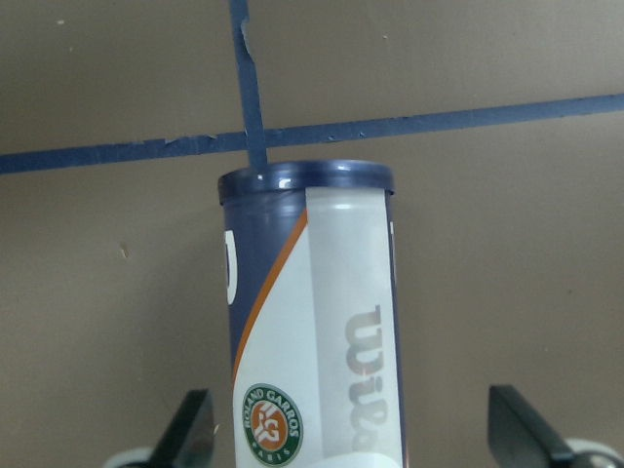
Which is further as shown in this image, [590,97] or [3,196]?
[590,97]

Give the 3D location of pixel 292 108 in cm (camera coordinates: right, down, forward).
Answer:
(-1.1, -6.8, 24.1)

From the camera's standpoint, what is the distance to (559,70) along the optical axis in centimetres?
25.9

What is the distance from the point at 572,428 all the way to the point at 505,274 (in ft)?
0.31

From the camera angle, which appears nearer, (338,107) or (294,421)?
(294,421)

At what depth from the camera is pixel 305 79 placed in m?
0.24

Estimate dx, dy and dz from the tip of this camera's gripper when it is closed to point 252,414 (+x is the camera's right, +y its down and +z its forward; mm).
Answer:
(-35, 9, 7)

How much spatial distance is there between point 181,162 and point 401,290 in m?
0.13

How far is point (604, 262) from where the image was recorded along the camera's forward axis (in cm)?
25.7

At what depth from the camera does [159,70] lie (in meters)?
0.23

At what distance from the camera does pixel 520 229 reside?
25.2 cm

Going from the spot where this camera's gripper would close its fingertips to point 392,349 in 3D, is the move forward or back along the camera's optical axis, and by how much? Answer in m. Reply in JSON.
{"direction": "forward", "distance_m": 0.020}

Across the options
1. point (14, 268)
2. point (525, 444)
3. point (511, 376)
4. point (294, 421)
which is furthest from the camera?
point (511, 376)

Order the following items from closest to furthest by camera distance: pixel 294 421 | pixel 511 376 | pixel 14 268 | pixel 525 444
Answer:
pixel 525 444 < pixel 294 421 < pixel 14 268 < pixel 511 376

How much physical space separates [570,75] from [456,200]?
10.1 cm

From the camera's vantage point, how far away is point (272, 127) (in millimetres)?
240

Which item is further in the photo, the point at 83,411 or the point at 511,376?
the point at 511,376

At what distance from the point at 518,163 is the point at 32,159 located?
0.844 feet

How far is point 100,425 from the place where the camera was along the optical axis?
224mm

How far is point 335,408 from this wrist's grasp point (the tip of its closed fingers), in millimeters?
6

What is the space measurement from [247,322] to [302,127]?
11.7cm

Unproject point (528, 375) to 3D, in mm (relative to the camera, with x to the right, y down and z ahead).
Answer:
(119, 77, 249)

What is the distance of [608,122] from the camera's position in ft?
0.86

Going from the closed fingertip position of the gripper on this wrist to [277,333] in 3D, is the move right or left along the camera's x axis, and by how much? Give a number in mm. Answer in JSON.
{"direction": "left", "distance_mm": 25}

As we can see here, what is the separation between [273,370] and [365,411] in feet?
0.12

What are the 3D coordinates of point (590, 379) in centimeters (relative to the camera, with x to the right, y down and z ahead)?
(15.6, 8.1, 25.3)

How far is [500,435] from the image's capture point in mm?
136
